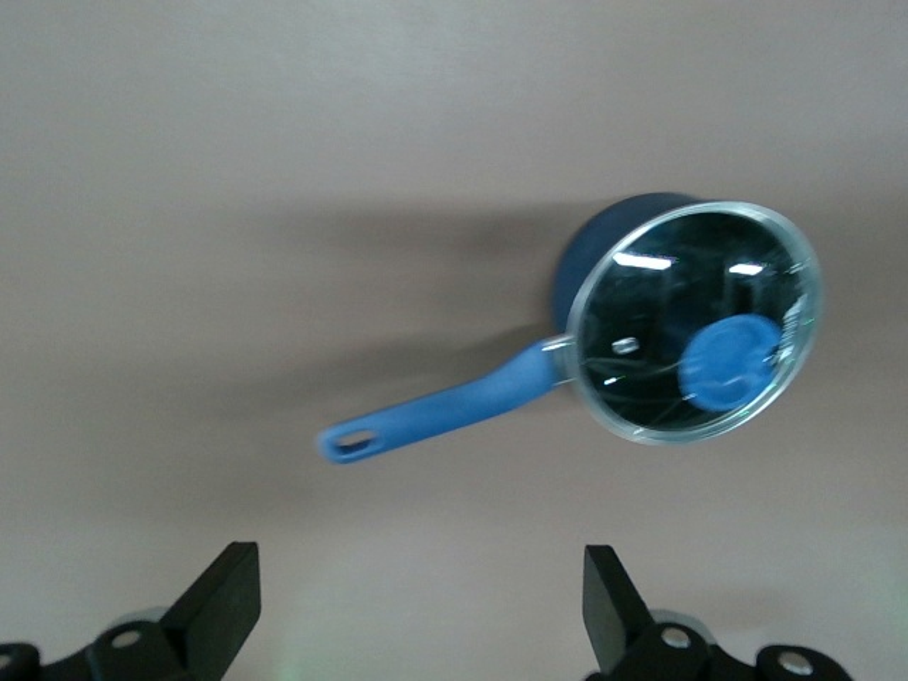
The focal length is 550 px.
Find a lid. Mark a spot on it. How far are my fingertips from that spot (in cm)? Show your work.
Where the fingertips would meet: at (423, 554), depth ≈ 16.4 cm
Lid: at (691, 325), depth ≈ 34.9 cm
Forward = object depth − fingertip depth = 34.9 − 16.4 = 18.5 cm
Right of the fingertips ≈ 15.9 cm
Down from the fingertips ≈ -7.6 cm
Distance = √(forward² + right² + down²) = √(18.5² + 15.9² + (-7.6)²) = 25.6 cm
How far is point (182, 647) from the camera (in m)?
0.112
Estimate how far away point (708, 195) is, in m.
0.415
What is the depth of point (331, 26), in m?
0.349
